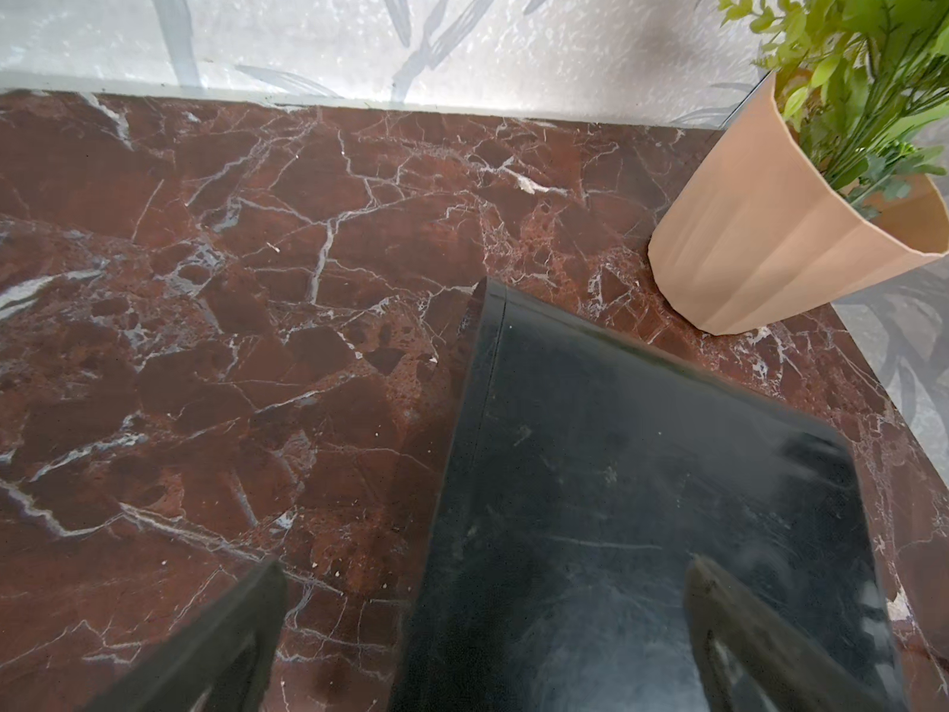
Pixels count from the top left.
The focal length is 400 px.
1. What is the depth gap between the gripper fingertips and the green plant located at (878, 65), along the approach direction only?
That'd be 284 millimeters.
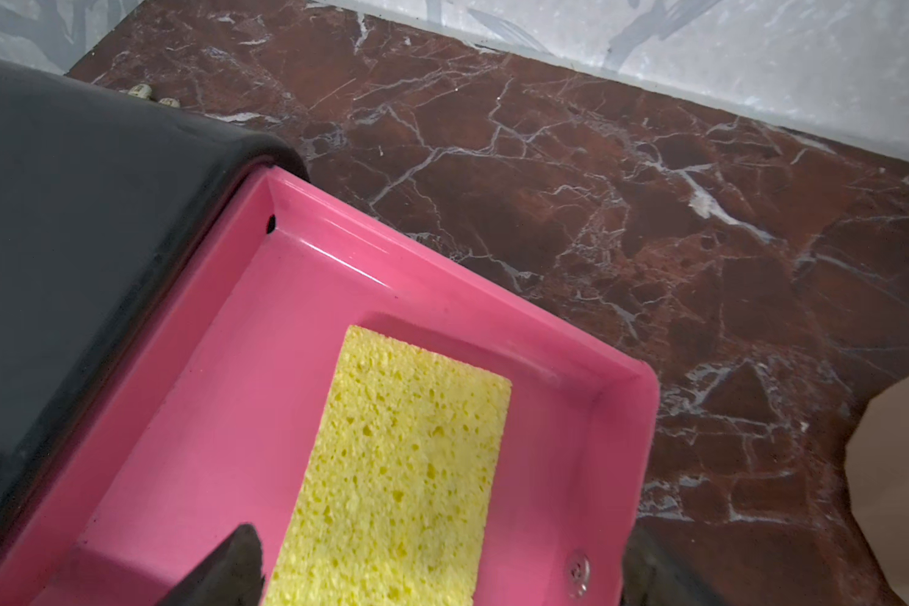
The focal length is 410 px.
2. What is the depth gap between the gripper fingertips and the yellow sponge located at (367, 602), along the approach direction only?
That'd be 27 millimeters.
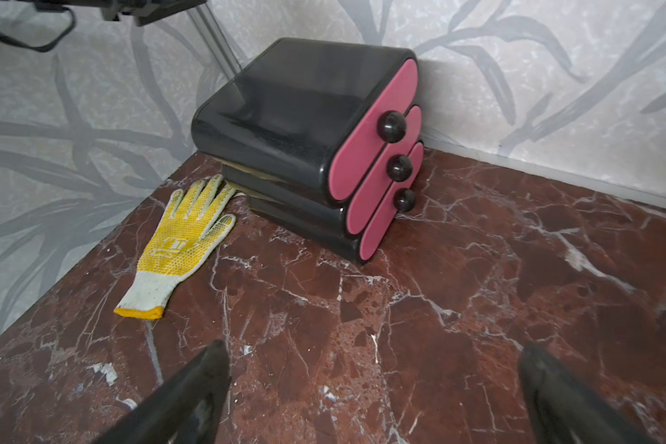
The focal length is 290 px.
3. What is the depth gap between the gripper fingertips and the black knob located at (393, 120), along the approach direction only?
That'd be 226 millimeters.
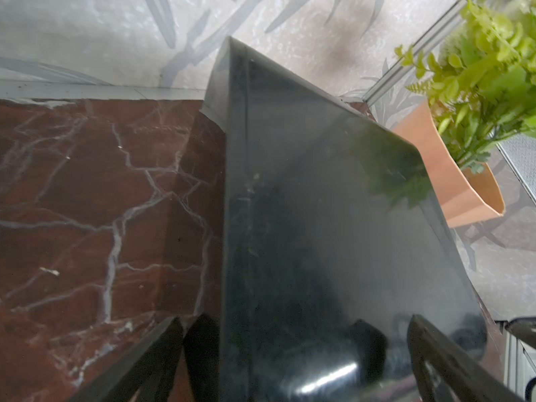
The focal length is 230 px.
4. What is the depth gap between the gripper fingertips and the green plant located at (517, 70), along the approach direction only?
That'd be 183 millimeters.
